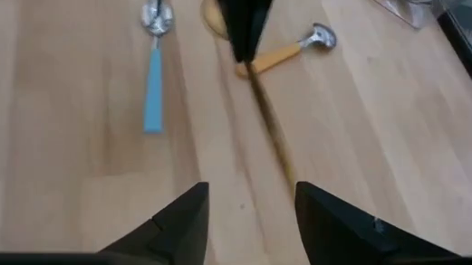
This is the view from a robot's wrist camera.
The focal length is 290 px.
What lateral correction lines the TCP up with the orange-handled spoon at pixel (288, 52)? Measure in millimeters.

Right 64 mm

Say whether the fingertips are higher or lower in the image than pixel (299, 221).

Higher

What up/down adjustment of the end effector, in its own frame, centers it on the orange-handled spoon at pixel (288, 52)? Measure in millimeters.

Up 33 mm

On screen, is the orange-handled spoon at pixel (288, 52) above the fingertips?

Yes

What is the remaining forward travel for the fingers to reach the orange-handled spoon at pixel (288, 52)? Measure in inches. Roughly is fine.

11 in

